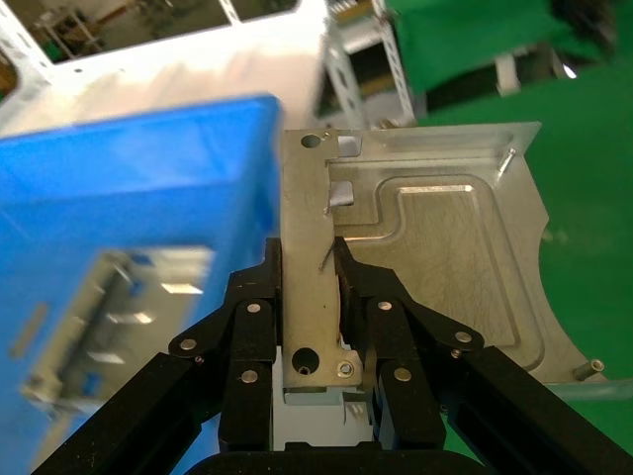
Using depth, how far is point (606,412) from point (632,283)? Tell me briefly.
Point (606,412) and point (632,283) sit about 14.2 cm from each other.
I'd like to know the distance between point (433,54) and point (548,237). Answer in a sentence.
Measured point to point, point (433,54) and point (548,237) are 93.8 cm apart.
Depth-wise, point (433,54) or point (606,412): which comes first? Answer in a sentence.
In this photo, of point (433,54) and point (606,412), the one closer to the camera is point (606,412).
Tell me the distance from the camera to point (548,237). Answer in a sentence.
Judging by eye, point (548,237) is 52.9 cm from the camera.
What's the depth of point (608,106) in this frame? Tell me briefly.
Point (608,106) has a depth from the camera of 63.7 cm.
